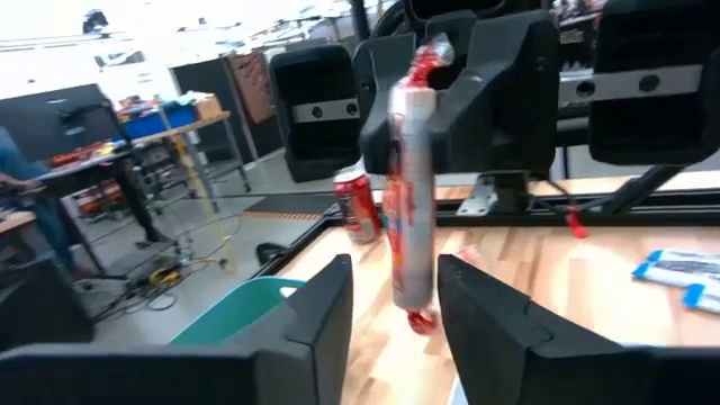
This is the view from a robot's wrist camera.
claw alignment to the slim pinkish-white candy stick at (x=411, y=203): right 0 in, up 1 in
